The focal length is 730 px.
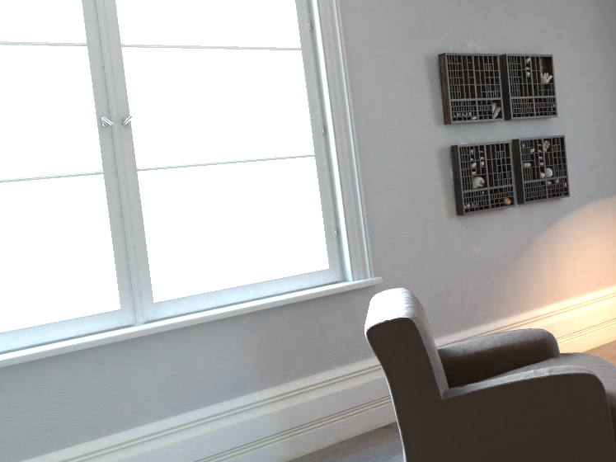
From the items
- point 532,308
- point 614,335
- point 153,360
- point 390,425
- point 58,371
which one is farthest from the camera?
point 614,335

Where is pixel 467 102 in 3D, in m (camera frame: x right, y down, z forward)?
(0.96, -0.77, 4.32)

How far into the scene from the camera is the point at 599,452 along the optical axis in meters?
2.42

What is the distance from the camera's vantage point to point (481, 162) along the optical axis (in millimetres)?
4366

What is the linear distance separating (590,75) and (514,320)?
6.25 ft

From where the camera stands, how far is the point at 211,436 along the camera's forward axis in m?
3.34

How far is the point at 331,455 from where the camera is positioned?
355 centimetres

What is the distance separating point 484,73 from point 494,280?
1260 mm

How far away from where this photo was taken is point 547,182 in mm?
4719

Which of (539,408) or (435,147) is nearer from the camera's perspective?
(539,408)

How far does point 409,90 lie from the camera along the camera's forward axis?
4149 mm

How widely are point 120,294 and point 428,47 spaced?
7.50 feet

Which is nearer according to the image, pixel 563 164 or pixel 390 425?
pixel 390 425

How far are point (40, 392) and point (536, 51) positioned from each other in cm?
366

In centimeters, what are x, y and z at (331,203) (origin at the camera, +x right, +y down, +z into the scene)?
(12, -15, 385)

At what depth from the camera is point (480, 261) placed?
14.5ft

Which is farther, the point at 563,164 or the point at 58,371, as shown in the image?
the point at 563,164

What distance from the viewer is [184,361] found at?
10.9ft

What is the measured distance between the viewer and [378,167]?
399 centimetres

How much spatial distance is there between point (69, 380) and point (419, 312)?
145 cm

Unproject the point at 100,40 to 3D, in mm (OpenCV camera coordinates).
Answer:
(-911, -834, 3193)

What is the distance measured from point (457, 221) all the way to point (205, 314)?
173cm

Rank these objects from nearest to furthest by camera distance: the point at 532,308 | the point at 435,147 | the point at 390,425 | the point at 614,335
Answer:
1. the point at 390,425
2. the point at 435,147
3. the point at 532,308
4. the point at 614,335
